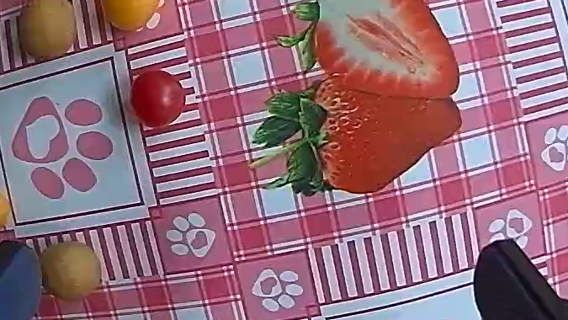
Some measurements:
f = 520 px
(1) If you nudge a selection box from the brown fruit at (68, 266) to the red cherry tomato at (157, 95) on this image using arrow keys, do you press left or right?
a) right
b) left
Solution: a) right
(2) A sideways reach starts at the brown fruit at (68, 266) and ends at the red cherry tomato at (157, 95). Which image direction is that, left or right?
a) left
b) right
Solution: b) right
